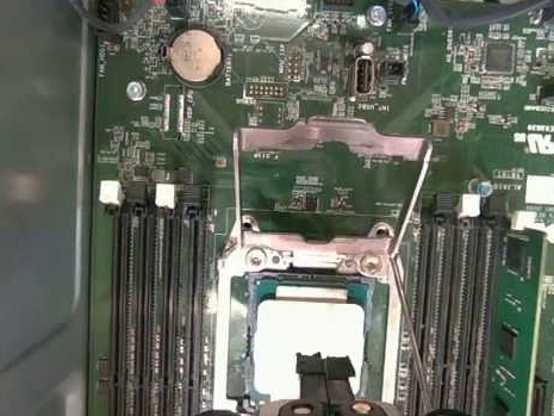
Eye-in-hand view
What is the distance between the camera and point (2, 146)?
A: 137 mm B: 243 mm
A
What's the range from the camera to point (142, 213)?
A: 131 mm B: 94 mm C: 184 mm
C
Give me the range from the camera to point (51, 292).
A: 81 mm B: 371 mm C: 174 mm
C
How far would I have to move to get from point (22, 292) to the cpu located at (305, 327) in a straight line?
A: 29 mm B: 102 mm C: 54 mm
B
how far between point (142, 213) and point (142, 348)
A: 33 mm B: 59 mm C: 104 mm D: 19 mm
B
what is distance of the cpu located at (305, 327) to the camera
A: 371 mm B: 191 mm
B
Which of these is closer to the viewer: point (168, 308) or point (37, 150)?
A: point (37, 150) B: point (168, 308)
A
